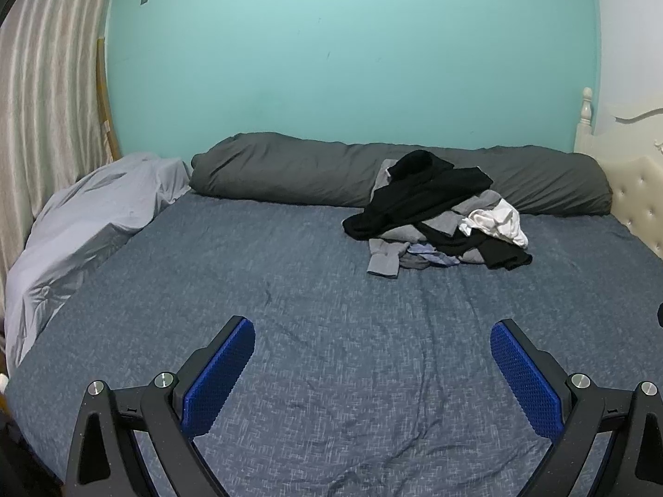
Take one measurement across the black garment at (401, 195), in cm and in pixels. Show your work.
True size: about 40.4 cm
Endpoints: (343, 227), (453, 168)
Size in pixels = sqrt((453 - 343)^2 + (227 - 168)^2) = 125 px
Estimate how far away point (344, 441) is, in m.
0.343
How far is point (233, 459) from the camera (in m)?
0.281
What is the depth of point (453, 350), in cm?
50.1
